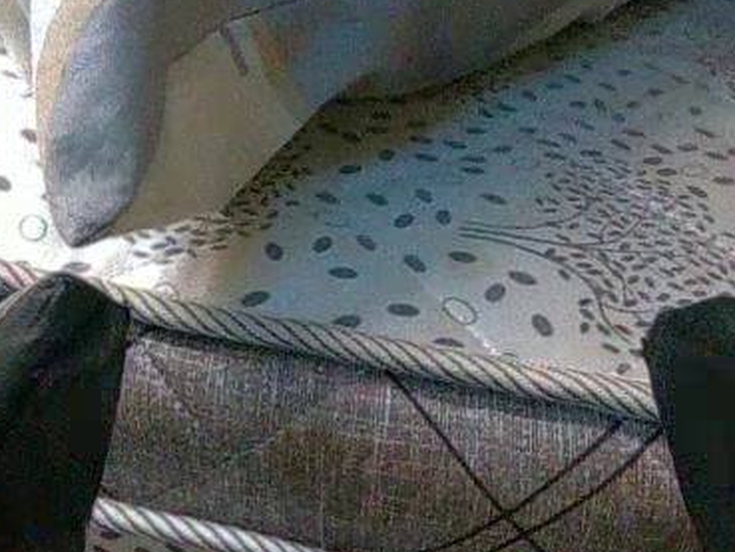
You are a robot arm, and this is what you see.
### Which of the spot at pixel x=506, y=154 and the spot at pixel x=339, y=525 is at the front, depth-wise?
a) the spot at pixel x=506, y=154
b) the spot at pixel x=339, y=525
b

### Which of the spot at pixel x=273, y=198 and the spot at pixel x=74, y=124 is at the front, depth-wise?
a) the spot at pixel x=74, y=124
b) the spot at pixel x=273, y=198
a

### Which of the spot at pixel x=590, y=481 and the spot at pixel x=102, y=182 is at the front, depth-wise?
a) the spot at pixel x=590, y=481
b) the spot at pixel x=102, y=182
b

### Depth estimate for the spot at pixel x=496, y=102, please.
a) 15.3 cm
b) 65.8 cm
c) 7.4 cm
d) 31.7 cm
d

